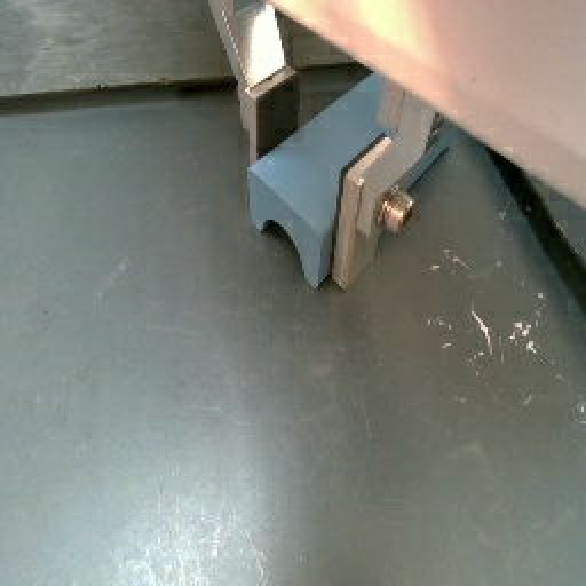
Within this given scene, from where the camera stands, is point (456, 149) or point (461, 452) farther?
point (456, 149)

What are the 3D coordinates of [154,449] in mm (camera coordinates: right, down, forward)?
(-41, 36, 110)

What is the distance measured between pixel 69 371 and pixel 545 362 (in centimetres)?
16.5

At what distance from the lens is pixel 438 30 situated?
66mm

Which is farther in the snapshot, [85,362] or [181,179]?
[181,179]

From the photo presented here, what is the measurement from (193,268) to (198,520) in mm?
70

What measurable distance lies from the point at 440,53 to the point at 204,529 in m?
0.10

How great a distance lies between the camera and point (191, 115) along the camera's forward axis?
7.45 inches

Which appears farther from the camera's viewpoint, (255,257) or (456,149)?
(456,149)

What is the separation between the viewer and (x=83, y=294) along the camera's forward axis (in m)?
0.14

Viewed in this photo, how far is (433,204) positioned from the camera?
160 millimetres

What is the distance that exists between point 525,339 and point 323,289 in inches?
2.91

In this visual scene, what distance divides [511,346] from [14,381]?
0.17 meters

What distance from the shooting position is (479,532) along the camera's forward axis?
0.10 m

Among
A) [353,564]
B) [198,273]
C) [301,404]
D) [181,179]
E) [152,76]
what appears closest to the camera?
[353,564]

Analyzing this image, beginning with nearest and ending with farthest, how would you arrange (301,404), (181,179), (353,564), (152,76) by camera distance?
1. (353,564)
2. (301,404)
3. (181,179)
4. (152,76)

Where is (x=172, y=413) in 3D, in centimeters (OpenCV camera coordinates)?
(-3.7, 2.8, 11.5)

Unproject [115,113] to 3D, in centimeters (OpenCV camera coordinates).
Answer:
(-9.1, -7.3, 19.0)

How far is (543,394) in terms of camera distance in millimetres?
119

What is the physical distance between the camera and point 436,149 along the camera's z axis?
0.556ft

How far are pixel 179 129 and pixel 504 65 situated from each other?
15.8cm

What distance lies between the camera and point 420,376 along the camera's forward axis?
12.2cm

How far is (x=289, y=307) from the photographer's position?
0.13 metres
